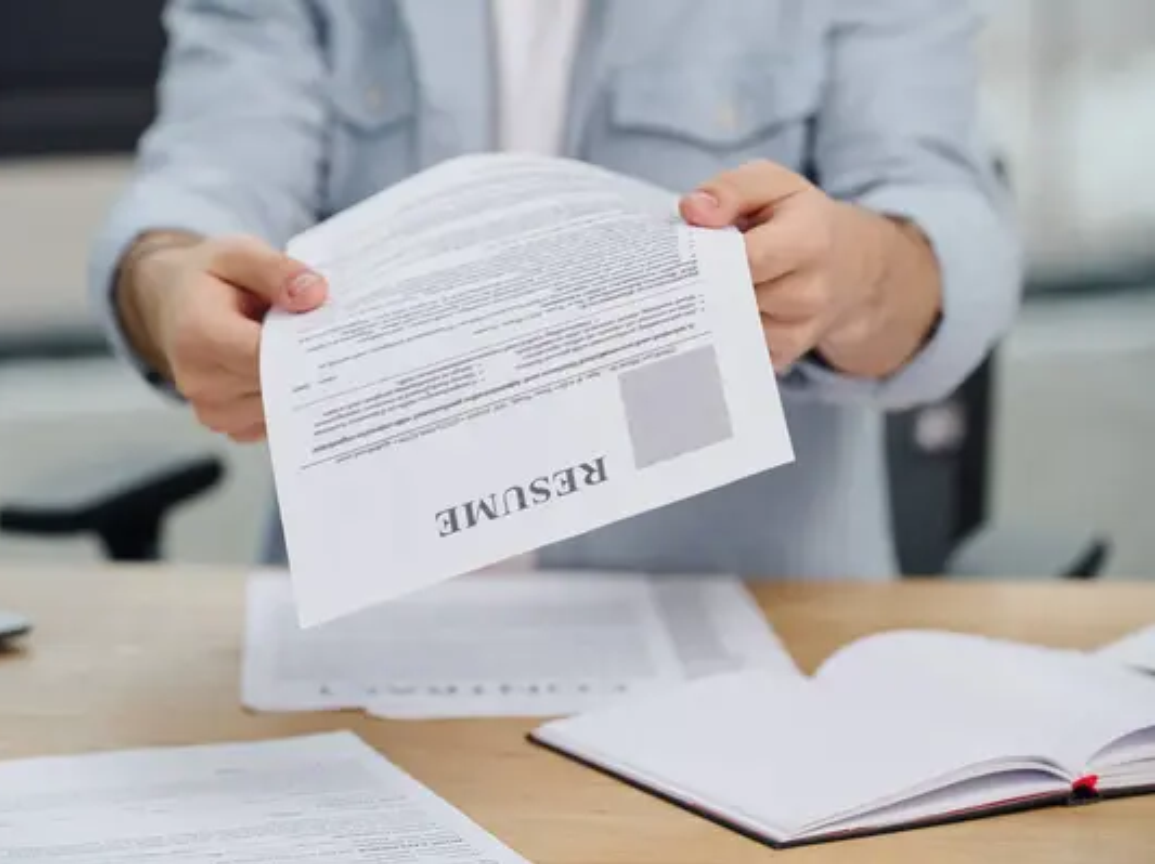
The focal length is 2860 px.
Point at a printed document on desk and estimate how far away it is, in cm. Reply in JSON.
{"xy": [503, 646], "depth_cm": 123.9}
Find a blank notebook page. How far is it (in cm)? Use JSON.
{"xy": [776, 750], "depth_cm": 107.6}
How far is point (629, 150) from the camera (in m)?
1.48
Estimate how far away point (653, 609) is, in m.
1.30
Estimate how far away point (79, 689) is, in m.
1.20
